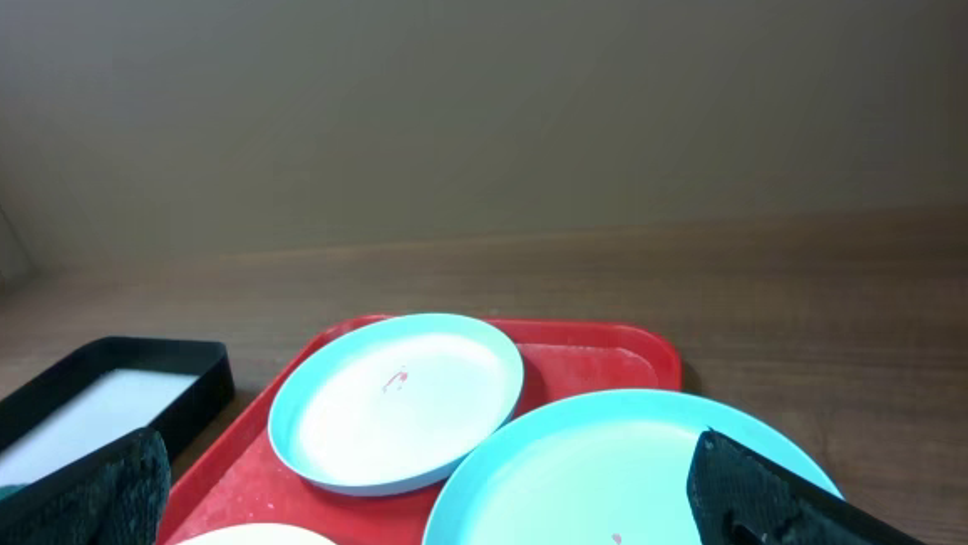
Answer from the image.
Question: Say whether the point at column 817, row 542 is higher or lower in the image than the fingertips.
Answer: lower

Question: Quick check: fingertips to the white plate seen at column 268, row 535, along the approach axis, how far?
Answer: 13.2 centimetres

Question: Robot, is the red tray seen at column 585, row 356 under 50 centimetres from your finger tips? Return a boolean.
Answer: true

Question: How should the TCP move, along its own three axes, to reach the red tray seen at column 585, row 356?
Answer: right 11.6 centimetres; down 16.8 centimetres; forward 27.1 centimetres

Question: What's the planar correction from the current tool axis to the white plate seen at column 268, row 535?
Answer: left 8.8 centimetres; down 18.9 centimetres

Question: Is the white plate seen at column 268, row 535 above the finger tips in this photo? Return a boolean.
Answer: false

